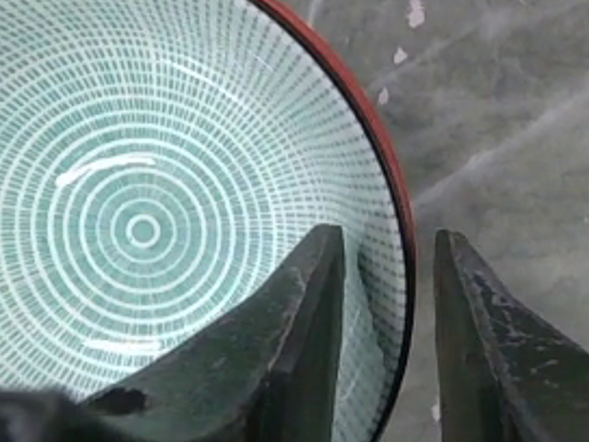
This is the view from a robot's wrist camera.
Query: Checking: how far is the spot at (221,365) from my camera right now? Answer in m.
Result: 0.093
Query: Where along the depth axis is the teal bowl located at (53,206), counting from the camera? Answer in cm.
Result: 19.0
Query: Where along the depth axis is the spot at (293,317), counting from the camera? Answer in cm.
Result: 11.1
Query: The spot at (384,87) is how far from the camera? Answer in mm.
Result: 202
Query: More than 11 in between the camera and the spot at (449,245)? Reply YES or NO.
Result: NO
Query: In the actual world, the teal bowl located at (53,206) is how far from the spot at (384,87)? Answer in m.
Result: 0.079
